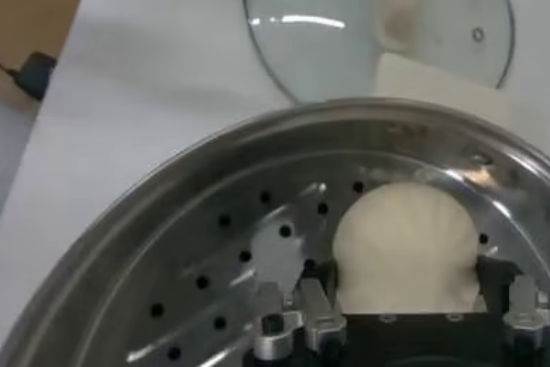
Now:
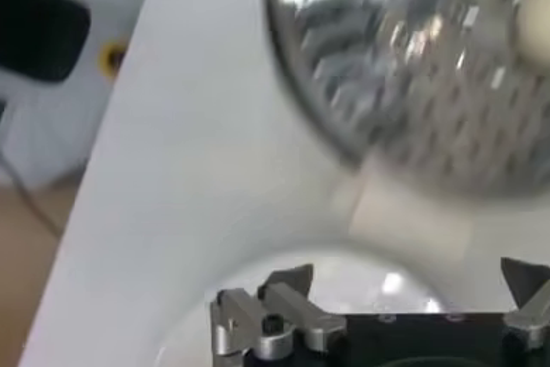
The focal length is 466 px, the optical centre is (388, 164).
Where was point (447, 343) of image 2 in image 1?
on the gripper
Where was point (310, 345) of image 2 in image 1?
on the gripper
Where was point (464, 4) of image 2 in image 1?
out of view
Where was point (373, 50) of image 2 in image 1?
out of view
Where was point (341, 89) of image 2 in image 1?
out of view
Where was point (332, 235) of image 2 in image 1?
out of view
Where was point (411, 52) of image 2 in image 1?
out of view
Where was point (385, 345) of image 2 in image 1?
on the gripper
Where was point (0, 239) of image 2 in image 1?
out of view
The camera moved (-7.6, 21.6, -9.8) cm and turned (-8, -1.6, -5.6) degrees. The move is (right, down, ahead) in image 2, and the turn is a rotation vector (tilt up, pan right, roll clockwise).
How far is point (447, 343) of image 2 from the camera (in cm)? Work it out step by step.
Match in image 1: it moves with the camera, so can't triangulate
Estimated depth ≈ 15.1 cm
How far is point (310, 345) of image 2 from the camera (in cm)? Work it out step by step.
Match in image 1: it moves with the camera, so can't triangulate
Estimated depth ≈ 14.9 cm
